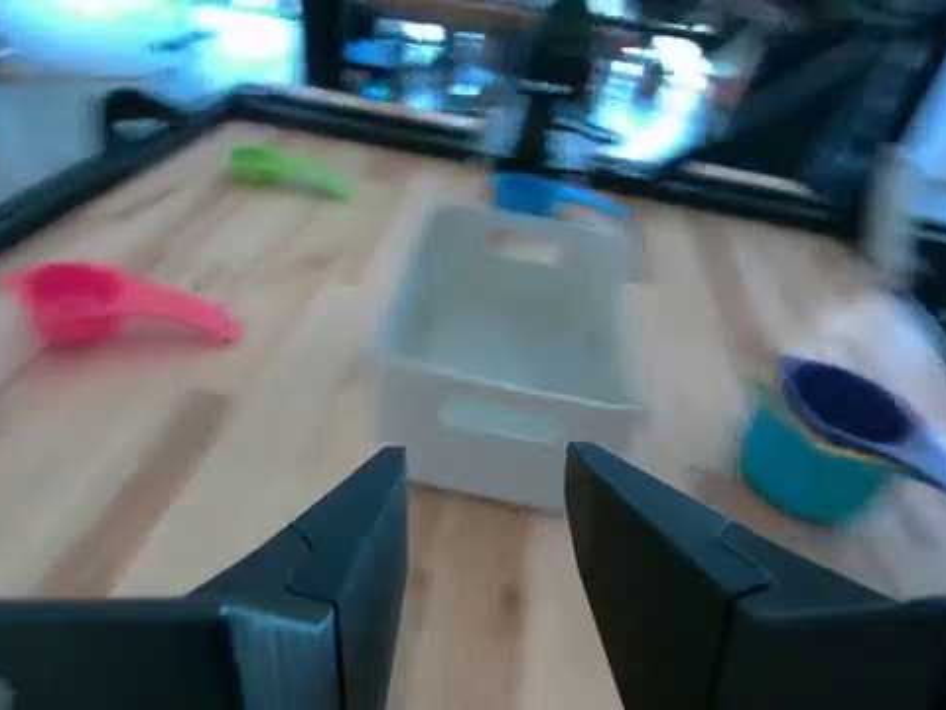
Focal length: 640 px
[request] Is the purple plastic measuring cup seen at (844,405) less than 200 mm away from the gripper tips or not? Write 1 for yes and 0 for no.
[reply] 0
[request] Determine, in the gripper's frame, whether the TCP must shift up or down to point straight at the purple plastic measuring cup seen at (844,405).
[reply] down
